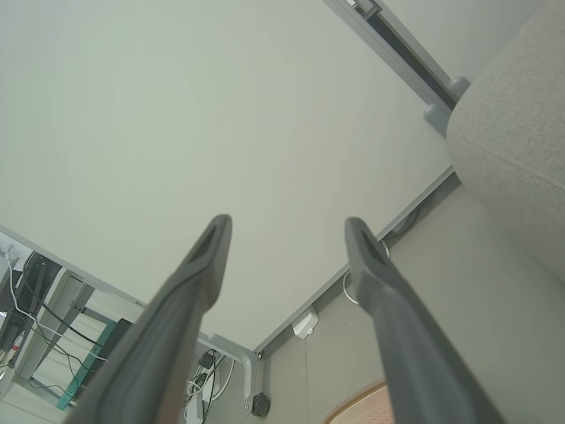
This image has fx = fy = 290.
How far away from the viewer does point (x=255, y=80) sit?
63.8 centimetres.
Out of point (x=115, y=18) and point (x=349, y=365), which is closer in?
Point (x=115, y=18).
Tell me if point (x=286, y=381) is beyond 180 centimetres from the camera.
No.
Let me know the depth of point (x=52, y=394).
161.9 centimetres.
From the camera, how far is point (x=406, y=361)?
6.0 centimetres.
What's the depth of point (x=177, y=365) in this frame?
6.5 centimetres.
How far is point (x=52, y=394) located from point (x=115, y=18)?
203.1 centimetres.
